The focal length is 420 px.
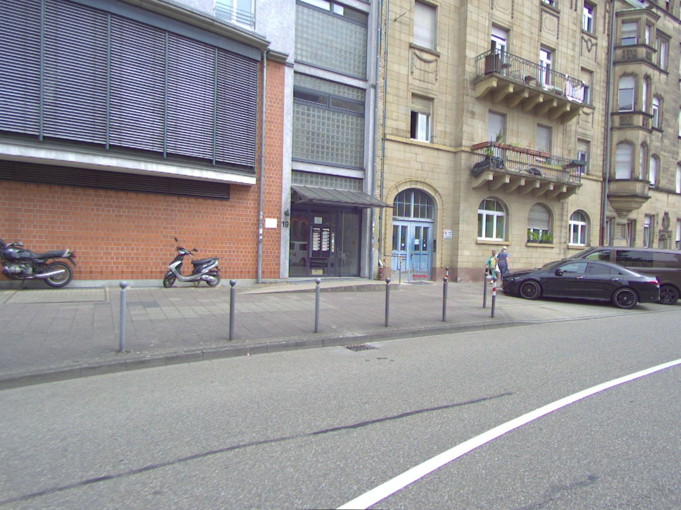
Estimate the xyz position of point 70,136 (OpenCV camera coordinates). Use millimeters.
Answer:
(-6575, -2768, 10288)

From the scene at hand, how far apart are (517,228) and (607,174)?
8.70 m

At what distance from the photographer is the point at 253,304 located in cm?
947

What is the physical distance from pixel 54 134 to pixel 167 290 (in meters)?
4.39

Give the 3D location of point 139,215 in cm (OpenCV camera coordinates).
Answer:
(-570, -108, 1197)

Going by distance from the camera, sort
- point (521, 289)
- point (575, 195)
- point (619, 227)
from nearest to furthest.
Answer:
point (521, 289) → point (575, 195) → point (619, 227)

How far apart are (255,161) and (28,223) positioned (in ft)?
20.5

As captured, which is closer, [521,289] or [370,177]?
[521,289]

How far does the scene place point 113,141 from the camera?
10.7 m

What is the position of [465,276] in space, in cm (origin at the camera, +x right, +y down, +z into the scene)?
(537, 90, 1791)

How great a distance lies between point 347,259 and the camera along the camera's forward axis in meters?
17.1

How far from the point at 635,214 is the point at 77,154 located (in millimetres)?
28854

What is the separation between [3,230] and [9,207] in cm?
58

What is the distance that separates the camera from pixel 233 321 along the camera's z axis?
7.75 m

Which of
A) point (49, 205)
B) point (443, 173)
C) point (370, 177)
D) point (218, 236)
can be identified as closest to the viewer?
point (49, 205)

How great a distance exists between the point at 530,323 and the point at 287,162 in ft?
29.2

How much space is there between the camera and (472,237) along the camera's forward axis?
59.0 ft

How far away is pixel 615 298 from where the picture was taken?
43.3ft

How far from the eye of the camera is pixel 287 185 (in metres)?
14.2

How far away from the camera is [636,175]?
23973mm

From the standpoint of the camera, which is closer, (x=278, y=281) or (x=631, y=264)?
(x=278, y=281)

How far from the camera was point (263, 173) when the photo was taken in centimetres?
1373

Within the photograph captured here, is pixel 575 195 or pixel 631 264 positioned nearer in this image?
pixel 631 264
